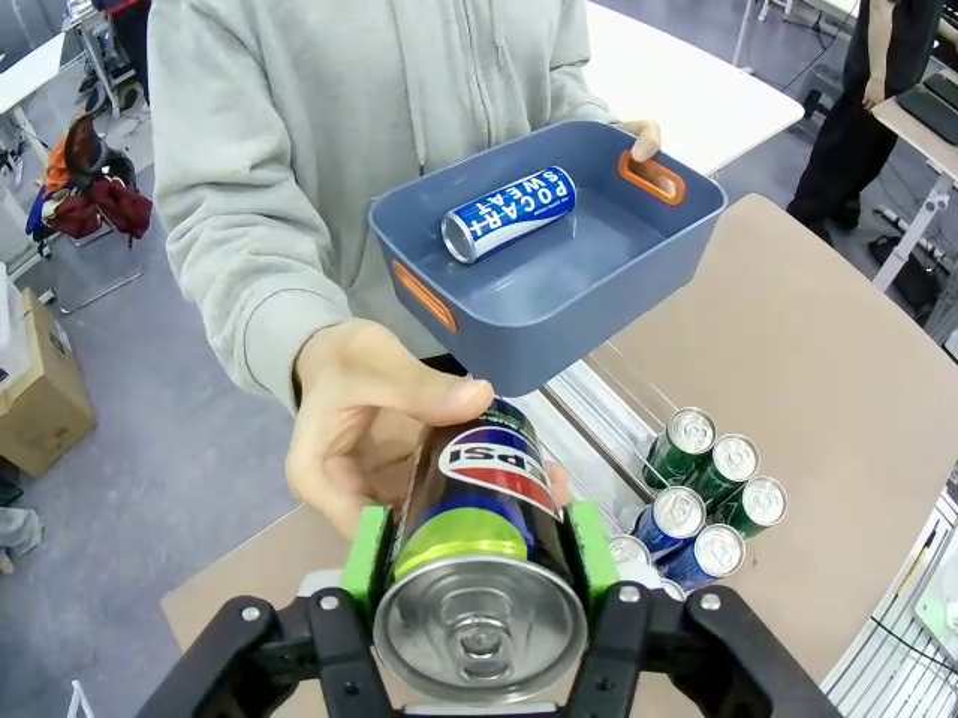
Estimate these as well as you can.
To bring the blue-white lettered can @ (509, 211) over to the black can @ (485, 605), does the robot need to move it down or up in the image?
Down.

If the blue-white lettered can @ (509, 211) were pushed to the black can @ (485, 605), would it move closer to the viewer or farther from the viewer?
Closer.

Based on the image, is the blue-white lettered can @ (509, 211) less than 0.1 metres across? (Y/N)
Y.

